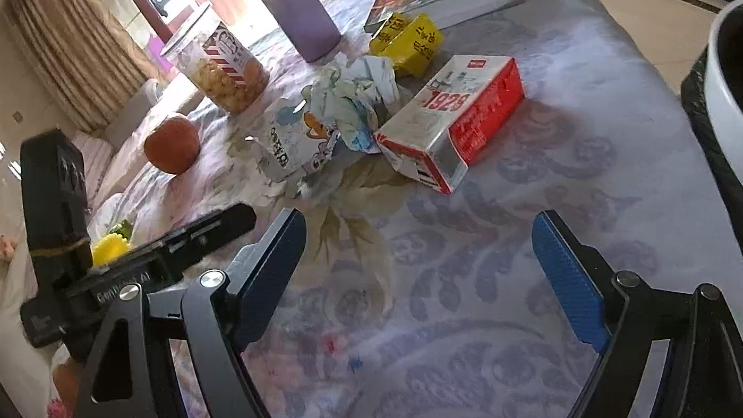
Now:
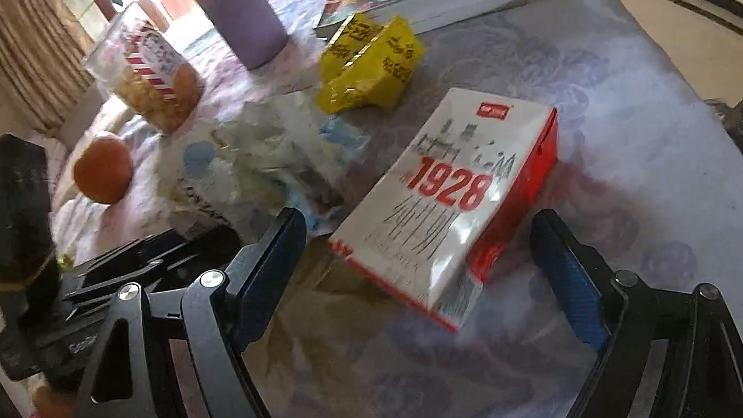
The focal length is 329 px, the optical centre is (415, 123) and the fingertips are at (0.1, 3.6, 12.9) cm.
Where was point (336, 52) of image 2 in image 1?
[380, 38]
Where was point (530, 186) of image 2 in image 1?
[501, 107]
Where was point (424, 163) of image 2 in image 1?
[433, 94]
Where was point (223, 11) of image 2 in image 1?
[288, 15]
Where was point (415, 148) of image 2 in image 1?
[429, 87]
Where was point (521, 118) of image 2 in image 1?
[492, 65]
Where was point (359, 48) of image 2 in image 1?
[396, 34]
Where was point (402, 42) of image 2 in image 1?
[426, 30]
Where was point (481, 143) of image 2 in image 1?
[467, 80]
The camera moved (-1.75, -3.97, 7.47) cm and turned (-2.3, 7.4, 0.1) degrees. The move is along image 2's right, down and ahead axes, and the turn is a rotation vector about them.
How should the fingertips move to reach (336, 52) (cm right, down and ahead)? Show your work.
Same point in image 1: (380, 38)
Lens distortion: too large to triangulate
Estimated depth ≈ 17.5 cm
Right of the camera ≈ -4.4 cm
Down from the camera ≈ -3.9 cm
From the fingertips = (right, down, depth) - fingertips = (-4.4, -3.9, 17.5) - (0.1, 3.6, 12.9) = (-4.5, -7.5, 4.6) cm
Would closing now pinch that exact spot? no
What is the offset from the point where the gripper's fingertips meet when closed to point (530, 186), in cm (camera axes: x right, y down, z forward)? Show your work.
Same point in image 1: (501, 107)
Lens distortion: small
Without the rotation = (501, 107) rotated by (2.3, -7.4, -0.1) degrees = (457, 94)
Disparity in y = 94 - 186 = -92 px
Pixels from centre = 94 - 123 = -29 px
Depth = (focal length * move down - pixels from centre * move ahead) / disparity = (329 * (-3.97) - (-29) * 7.47) / (-92) = (-1306.13 - (-216.63)) / (-92) = -1089.5 / (-92) = 11.8 cm
Right of the camera ≈ 4.3 cm
Down from the camera ≈ 2.4 cm
From the fingertips = (right, down, depth) - fingertips = (4.3, 2.4, 11.8) - (0.1, 3.6, 12.9) = (4.2, -1.2, -1.1) cm
Would closing now pinch that exact spot? maybe
